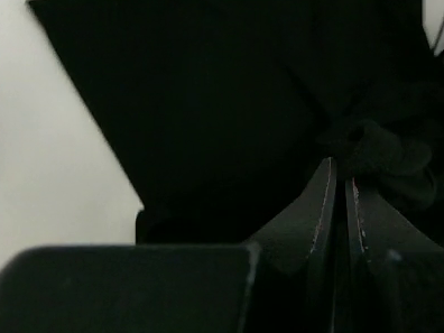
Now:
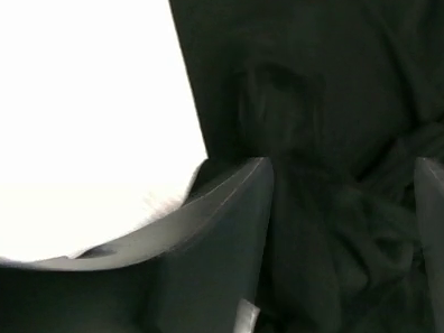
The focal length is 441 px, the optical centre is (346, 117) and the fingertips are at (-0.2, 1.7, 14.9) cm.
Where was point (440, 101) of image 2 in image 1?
[342, 96]
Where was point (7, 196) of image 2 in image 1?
out of view
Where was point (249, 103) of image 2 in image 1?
[167, 148]
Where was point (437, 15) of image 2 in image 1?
[321, 22]
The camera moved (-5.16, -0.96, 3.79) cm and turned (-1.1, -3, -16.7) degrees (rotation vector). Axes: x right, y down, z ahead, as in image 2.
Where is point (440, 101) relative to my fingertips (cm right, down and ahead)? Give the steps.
Match in image 1: (342, 96)
Lens distortion: small
With the camera's turn undone = (342, 96) rotated by (1.1, 3, 16.7) degrees = (372, 91)
Parallax in x = 372 - 440 = -68 px
Pixels from centre = 372 - 346 = 26 px
Depth = (focal length * move right - pixels from centre * move ahead) / parallax = (441 * (-5.16) - 26 * 3.79) / (-68) = (-2275.56 - 98.54) / (-68) = -2374.1 / (-68) = 34.9 cm
Right of the camera = (x - centre x) * depth / focal length = (440 - 346) * 34.9 / 441 = 7.4 cm
Down from the camera = (y - centre y) * depth / focal length = (101 - 117) * 34.9 / 441 = -1.3 cm
From the fingertips = (right, down, depth) - fingertips = (7.4, -1.3, 34.9) - (-0.2, 1.7, 14.9) = (7.6, -3.0, 20.0) cm
Would the fingertips close on that exact spot? no
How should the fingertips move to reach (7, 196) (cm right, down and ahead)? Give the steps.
Match in image 1: out of view, so can't triangulate
Depth: about 24.8 cm
Right of the camera: about -19.4 cm
Down from the camera: about 4.5 cm
From the fingertips = (right, down, depth) - fingertips = (-19.4, 4.5, 24.8) - (-0.2, 1.7, 14.9) = (-19.2, 2.8, 9.9) cm
Would the fingertips close on that exact spot? no
